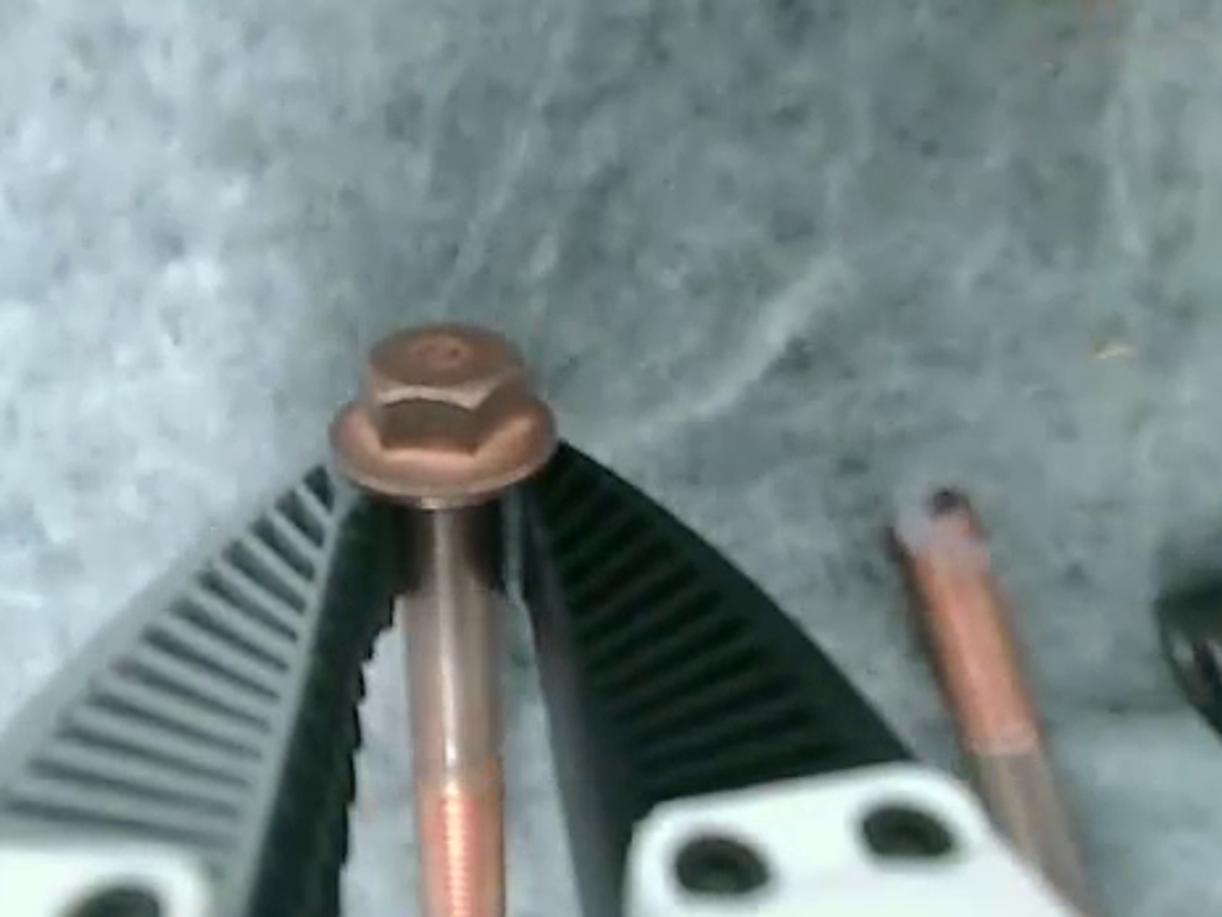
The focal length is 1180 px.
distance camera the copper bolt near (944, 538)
About 13.1 centimeters
